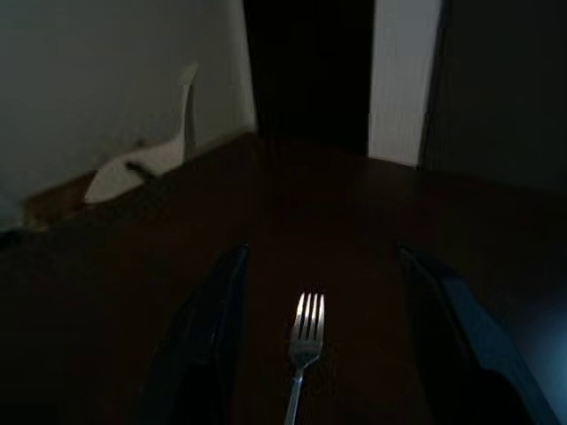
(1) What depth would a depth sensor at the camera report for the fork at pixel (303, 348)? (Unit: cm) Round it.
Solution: About 24 cm.
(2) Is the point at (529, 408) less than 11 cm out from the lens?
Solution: Yes.
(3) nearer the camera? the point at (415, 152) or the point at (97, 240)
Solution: The point at (97, 240).
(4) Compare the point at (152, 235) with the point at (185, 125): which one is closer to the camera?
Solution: The point at (152, 235).
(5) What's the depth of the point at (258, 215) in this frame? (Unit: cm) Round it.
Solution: About 39 cm.
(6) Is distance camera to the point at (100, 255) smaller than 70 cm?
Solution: Yes.
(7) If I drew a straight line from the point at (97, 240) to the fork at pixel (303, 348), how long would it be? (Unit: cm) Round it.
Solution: About 25 cm.
